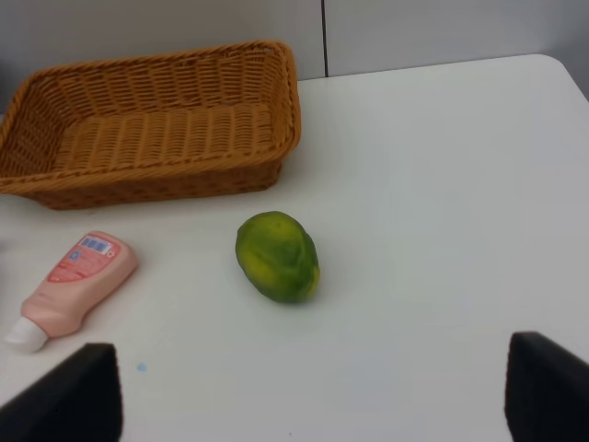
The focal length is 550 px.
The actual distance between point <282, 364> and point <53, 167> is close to 0.35 meters.
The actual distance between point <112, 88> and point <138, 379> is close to 0.35 meters.
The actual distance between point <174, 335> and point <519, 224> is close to 0.30 meters.
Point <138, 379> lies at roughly 0.42 meters from the camera.
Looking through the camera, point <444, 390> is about 0.38 meters away.
